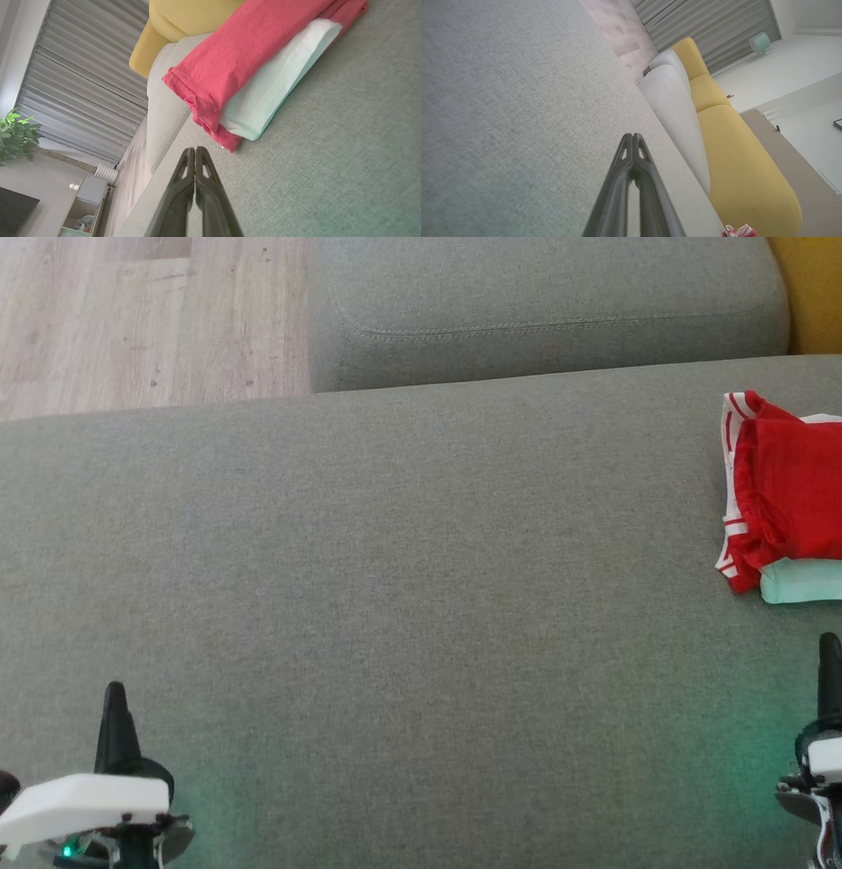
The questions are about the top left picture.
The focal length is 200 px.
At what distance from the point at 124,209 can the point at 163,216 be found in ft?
7.286

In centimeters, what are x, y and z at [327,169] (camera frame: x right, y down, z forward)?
(7.9, 3.5, 13.6)

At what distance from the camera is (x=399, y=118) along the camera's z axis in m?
0.120

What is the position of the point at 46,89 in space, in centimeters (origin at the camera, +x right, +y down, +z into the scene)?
(-280.5, -50.6, 313.1)

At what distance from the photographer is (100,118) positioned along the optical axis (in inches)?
138.59

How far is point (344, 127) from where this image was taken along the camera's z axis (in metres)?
0.142

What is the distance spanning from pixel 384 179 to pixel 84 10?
392.5cm

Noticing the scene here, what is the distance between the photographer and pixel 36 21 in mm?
2782

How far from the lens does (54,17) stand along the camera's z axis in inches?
114.01

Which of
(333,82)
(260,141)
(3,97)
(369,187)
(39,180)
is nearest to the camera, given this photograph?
(369,187)

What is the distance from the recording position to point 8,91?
2.917 m

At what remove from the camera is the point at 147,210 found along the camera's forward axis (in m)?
0.336

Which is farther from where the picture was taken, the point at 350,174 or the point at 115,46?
the point at 115,46

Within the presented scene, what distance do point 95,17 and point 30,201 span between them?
9.239ft

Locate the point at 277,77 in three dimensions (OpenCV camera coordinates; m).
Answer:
(0.061, -0.037, 0.188)

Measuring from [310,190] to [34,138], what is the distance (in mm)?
3620

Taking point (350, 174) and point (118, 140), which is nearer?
point (350, 174)

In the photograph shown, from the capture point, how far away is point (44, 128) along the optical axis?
3.281m

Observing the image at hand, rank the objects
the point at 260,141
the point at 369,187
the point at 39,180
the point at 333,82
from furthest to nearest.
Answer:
the point at 39,180, the point at 260,141, the point at 333,82, the point at 369,187

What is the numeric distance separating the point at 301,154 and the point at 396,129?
5.7 centimetres

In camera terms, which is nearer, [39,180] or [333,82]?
[333,82]

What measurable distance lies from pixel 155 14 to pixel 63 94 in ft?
9.018

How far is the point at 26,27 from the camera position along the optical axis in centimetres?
276.7
